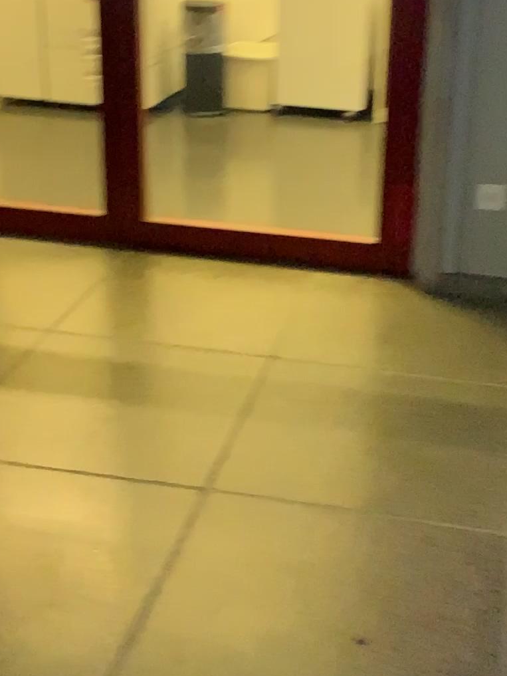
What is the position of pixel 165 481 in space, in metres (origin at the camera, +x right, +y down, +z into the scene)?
(-0.20, 0.33, 2.51)

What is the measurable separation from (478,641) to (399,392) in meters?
0.96

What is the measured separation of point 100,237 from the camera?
3858 mm

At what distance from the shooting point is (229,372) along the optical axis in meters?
3.01

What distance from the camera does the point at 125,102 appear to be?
145 inches

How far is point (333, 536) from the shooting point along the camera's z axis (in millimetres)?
2336

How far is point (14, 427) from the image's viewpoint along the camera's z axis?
272 cm

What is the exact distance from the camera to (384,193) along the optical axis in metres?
3.60

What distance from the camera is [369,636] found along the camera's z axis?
2.06m

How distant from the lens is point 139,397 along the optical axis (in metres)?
2.86

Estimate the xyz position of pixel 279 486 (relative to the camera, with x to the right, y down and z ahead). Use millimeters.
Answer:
(62, 341, 2505)

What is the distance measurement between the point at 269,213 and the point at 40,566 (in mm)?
1921

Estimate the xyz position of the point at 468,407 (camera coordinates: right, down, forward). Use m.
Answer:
(0.58, 0.18, 2.84)

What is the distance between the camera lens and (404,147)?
348cm

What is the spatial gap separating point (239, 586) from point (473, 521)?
1.81 ft
